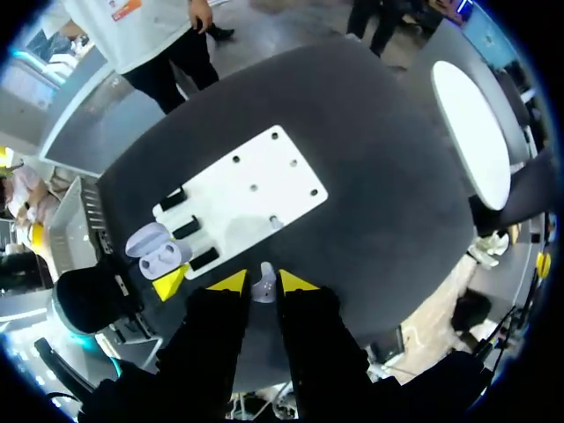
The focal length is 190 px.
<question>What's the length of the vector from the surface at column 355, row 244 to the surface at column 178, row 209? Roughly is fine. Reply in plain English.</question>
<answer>About 33 centimetres apart.</answer>
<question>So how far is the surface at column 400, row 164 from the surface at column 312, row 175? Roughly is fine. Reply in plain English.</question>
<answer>It's about 19 centimetres.</answer>
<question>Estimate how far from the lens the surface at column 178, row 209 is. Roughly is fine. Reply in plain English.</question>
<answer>Around 32 centimetres.</answer>
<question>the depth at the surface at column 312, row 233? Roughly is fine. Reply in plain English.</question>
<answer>Its depth is about 31 centimetres.</answer>
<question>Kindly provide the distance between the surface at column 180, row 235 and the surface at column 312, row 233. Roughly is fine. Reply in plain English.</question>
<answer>Roughly 22 centimetres in a straight line.</answer>
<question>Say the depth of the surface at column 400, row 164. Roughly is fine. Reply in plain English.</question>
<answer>That's 30 centimetres.</answer>
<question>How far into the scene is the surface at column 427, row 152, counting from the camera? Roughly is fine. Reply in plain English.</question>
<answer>Its depth is about 30 centimetres.</answer>
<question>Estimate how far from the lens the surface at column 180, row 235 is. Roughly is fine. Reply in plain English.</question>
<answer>It's 29 centimetres away.</answer>
